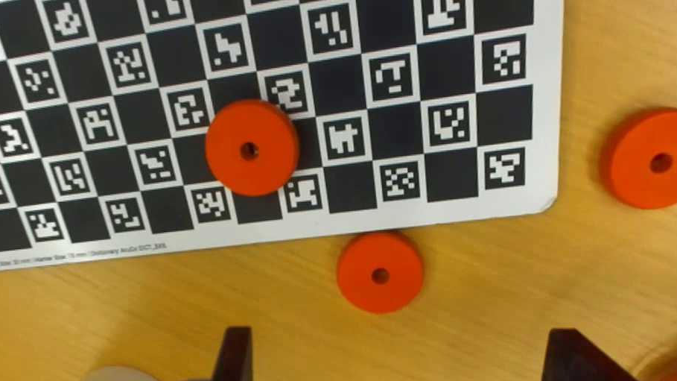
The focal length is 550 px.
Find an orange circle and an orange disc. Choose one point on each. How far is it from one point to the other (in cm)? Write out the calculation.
Orange circle: at (250, 136), depth ≈ 21.0 cm
Orange disc: at (657, 161), depth ≈ 20.7 cm
Gap across the image ≈ 15.5 cm
Depth gap = 21.0 − 20.7 = 0.3 cm
Distance = √(gap across the image² + depth gap²) = √(15.5² + 0.3²) = 15.5 cm
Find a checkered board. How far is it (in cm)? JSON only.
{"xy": [24, 109], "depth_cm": 22.9}
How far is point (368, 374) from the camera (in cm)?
26.4
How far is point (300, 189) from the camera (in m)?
0.228
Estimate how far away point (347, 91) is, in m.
0.209
